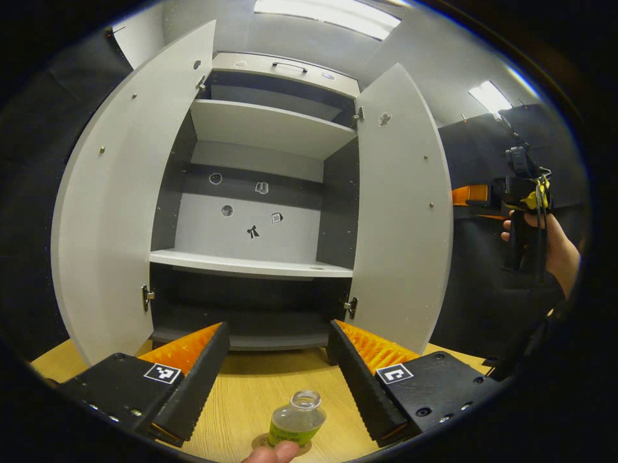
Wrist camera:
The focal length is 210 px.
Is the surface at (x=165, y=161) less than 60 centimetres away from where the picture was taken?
Yes
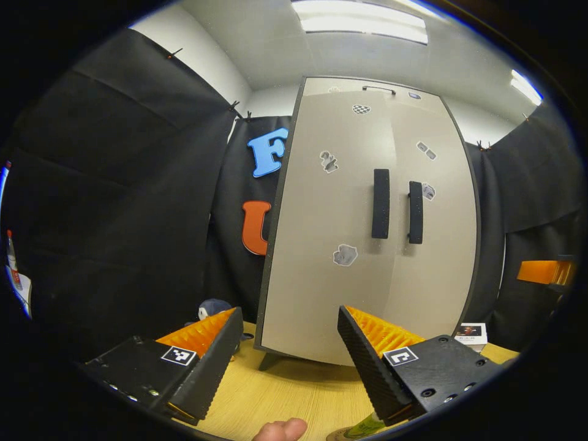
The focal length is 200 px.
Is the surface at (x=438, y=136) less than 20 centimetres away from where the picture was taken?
No
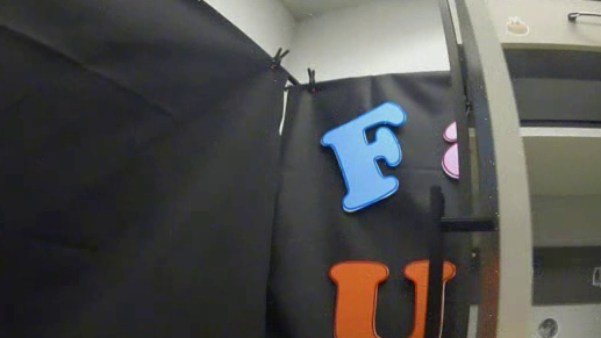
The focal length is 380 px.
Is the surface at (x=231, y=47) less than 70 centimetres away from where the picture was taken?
No
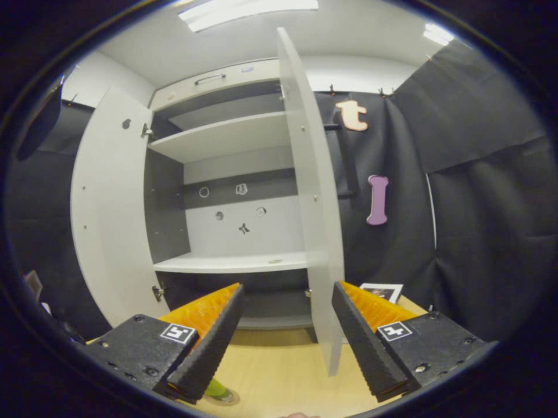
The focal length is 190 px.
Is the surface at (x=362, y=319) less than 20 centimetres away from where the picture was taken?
Yes
